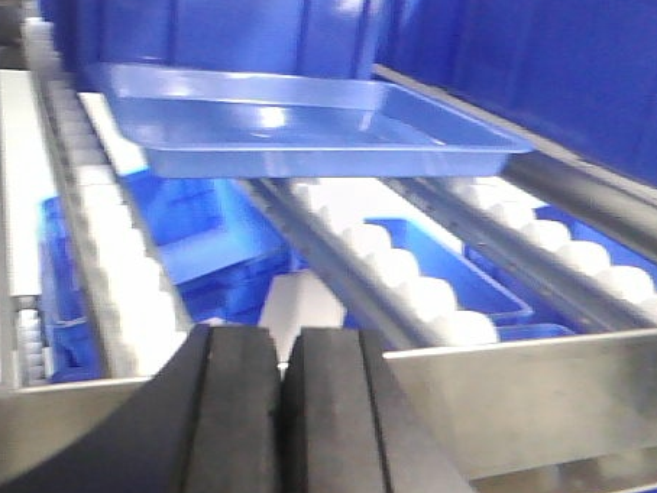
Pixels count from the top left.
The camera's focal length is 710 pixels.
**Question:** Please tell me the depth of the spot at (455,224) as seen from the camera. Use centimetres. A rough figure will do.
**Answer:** 59cm

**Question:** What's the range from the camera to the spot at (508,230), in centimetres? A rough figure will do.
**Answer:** 53cm

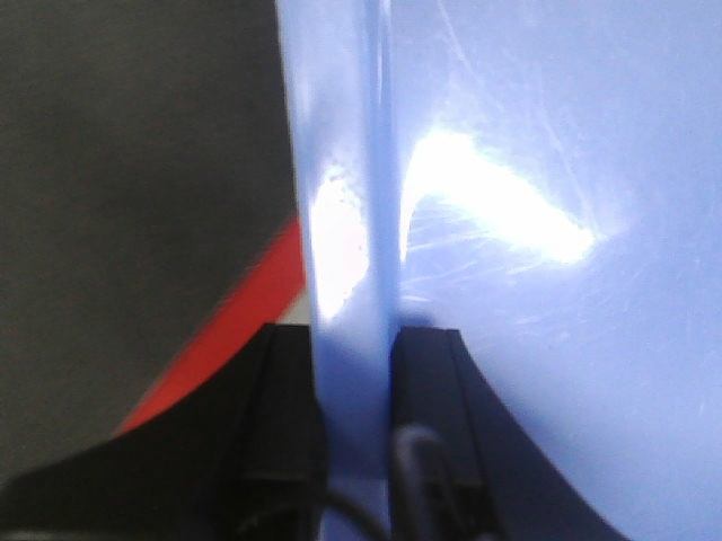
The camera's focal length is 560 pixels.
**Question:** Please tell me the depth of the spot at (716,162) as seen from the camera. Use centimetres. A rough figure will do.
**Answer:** 12cm

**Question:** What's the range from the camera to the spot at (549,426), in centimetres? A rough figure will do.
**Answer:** 14cm

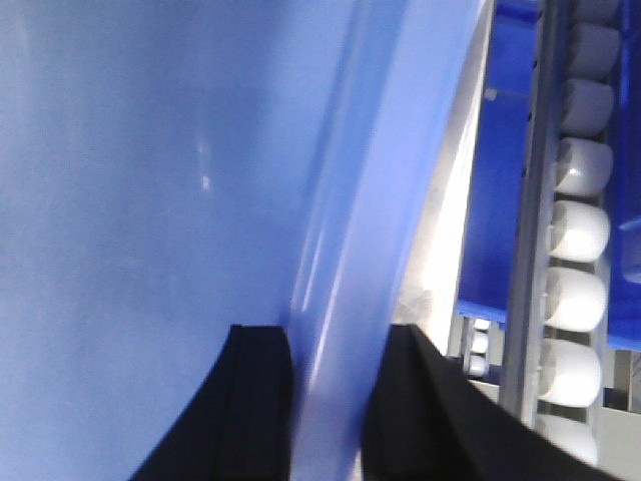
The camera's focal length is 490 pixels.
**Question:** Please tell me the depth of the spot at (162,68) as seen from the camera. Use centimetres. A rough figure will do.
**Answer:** 19cm

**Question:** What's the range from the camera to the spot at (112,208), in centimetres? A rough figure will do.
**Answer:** 19cm

